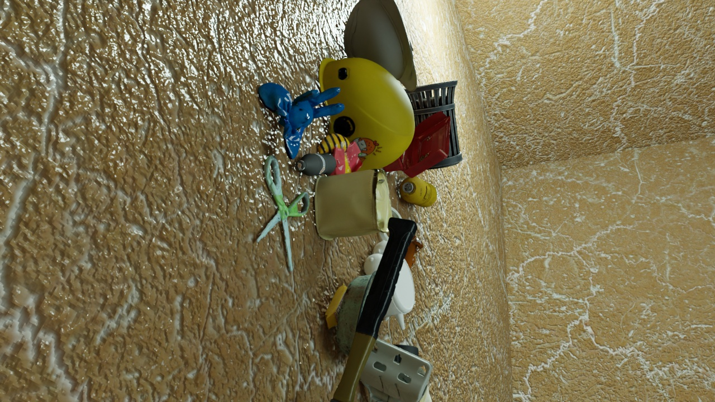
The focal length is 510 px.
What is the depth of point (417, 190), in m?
1.305
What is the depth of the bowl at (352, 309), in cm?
86.5
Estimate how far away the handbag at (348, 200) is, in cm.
86.7
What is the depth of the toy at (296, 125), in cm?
79.0
